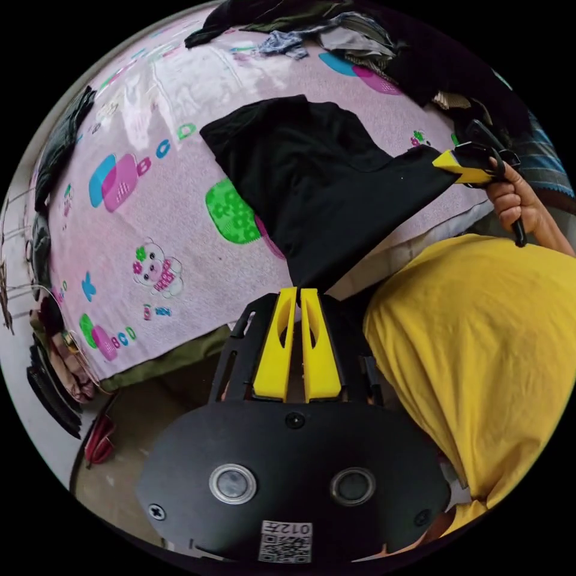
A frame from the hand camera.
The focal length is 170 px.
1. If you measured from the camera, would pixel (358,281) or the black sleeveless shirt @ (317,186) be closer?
The black sleeveless shirt @ (317,186).
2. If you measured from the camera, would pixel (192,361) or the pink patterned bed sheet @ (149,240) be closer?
The pink patterned bed sheet @ (149,240).
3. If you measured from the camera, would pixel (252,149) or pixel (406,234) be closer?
Pixel (252,149).
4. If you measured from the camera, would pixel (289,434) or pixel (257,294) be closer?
Pixel (289,434).
